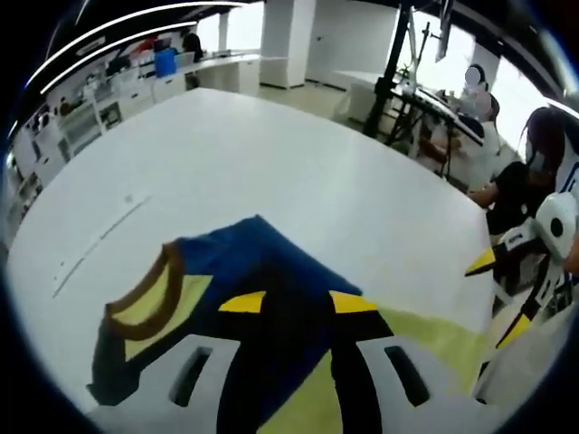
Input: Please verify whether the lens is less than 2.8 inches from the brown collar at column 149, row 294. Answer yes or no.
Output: no
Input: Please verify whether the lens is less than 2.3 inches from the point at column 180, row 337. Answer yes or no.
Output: no
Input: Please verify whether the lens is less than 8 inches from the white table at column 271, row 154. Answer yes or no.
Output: no
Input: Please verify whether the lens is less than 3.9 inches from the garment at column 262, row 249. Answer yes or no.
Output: no
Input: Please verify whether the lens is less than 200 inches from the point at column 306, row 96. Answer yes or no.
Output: yes
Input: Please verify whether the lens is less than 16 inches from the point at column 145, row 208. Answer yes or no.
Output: yes
